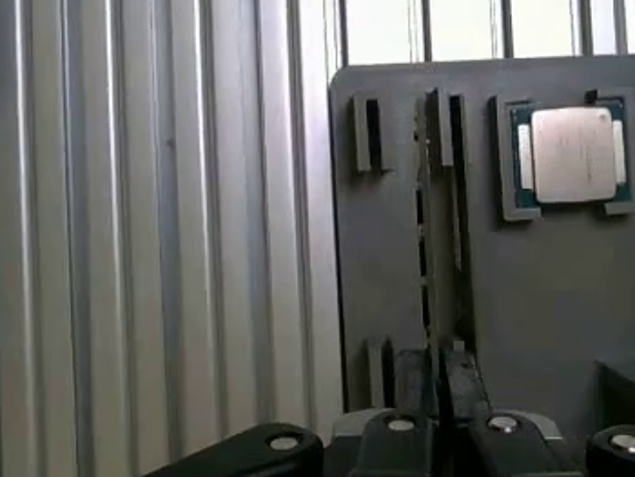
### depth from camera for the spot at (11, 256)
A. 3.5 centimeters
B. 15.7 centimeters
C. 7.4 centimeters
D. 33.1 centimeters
D. 33.1 centimeters

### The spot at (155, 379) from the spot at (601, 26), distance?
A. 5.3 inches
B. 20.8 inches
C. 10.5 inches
C. 10.5 inches

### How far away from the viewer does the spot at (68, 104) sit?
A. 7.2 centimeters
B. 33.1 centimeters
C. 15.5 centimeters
B. 33.1 centimeters

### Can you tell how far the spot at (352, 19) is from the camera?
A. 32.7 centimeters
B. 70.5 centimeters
A. 32.7 centimeters

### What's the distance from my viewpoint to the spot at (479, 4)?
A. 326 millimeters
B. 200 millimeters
A. 326 millimeters

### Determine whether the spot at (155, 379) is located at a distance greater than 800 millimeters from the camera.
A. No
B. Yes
A. No

